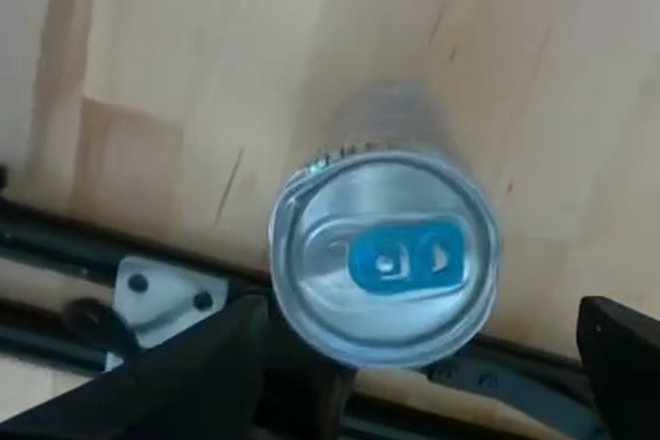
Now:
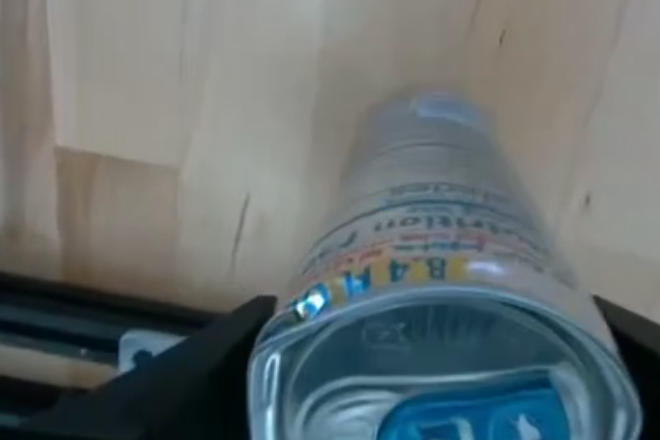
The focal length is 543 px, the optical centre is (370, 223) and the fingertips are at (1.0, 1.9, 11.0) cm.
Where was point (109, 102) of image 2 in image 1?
[134, 66]
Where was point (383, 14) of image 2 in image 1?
[364, 24]
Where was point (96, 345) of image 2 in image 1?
[95, 267]
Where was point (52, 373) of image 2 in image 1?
[45, 296]
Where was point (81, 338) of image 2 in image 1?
[83, 261]
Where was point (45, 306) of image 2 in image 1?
[55, 231]
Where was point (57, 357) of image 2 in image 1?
[56, 278]
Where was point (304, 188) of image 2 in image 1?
[287, 154]
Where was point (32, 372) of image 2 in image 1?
[27, 293]
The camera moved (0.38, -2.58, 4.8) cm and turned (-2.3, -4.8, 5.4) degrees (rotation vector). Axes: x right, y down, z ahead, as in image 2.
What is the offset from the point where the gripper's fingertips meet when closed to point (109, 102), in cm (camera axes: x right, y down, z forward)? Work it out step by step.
In image 1: (134, 66)
Lens distortion: small
With the camera's turn undone = (134, 66) rotated by (2.3, 4.8, -5.4) degrees = (170, 68)
Shift in x = 170 − 109 = 61 px
Pixels from centre = 170 − 370 = -200 px
Depth = (focal length × move right − pixels from centre × move ahead) ÷ shift = (543 × 0.38 − (-200) × 4.8) ÷ 61 = (206.34 − (-960)) ÷ 61 = 1166.34 ÷ 61 = 19.1 cm
Right of the camera = (x − centre x) × depth ÷ focal length = (109 − 370) × 19.1 ÷ 543 = -9.2 cm
Down from the camera = (y − centre y) × depth ÷ focal length = (102 − 223) × 19.1 ÷ 543 = -4.3 cm
Offset = (right, down, depth) − fingertips = (-9.2, -4.3, 19.1) − (1.0, 1.9, 11.0) = (-10.2, -6.2, 8.1) cm
Would closing now pinch that exact spot? no
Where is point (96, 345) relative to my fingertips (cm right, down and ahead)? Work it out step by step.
In image 1: (95, 267)
Lens distortion: small
With the camera's turn undone = (95, 267) rotated by (2.3, 4.8, -5.4) degrees = (155, 266)
Shift in y = 266 − 345 = -79 px
Pixels from centre = 266 − 223 = 43 px
Depth = (focal length × move down − pixels from centre × move ahead) ÷ shift = (543 × (-2.58) − 43 × 4.8) ÷ (-79) = (-1400.94 − 206.4) ÷ (-79) = -1607.34 ÷ (-79) = 20.3 cm
Right of the camera = (x − centre x) × depth ÷ focal length = (96 − 370) × 20.3 ÷ 543 = -10.2 cm
Down from the camera = (y − centre y) × depth ÷ focal length = (345 − 223) × 20.3 ÷ 543 = 4.6 cm
Offset = (right, down, depth) − fingertips = (-10.2, 4.6, 20.3) − (1.0, 1.9, 11.0) = (-11.2, 2.7, 9.3) cm
Would closing now pinch that exact spot? no
